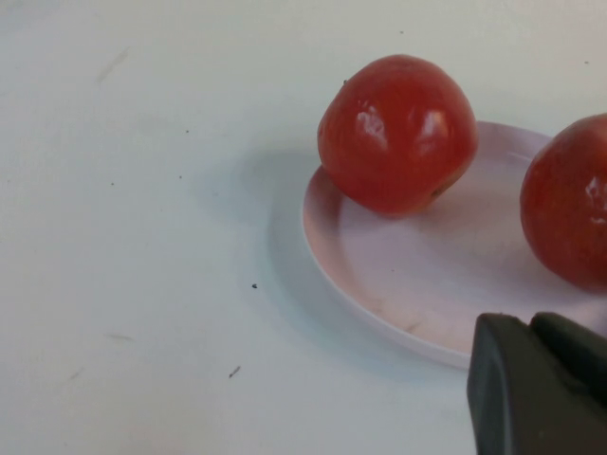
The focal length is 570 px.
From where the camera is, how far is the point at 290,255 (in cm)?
30.8

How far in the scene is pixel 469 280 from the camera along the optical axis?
0.290 m

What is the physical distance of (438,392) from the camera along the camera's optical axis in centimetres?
24.5

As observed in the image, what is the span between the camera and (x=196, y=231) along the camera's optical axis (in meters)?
0.322

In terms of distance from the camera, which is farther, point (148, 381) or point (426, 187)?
point (426, 187)

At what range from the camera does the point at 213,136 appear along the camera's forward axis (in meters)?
0.394

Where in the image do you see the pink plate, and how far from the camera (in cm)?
(408, 285), 28.7 cm

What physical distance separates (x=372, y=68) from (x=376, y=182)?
0.058m

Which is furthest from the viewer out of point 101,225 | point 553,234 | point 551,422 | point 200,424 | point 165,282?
point 101,225

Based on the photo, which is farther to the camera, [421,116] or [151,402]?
[421,116]

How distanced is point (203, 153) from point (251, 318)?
0.147 meters

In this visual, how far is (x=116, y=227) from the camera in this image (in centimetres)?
32.5

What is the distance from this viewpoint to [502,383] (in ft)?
0.282

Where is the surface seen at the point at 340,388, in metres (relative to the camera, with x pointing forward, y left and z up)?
(0.247, -0.017, -0.063)

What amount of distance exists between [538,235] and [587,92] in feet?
0.745

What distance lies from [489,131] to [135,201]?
0.223 m

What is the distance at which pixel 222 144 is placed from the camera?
0.387 m

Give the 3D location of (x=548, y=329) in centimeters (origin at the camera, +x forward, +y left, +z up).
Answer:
(10.3, -4.4, -1.6)

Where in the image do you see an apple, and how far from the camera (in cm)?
[397,133], 27.3 cm
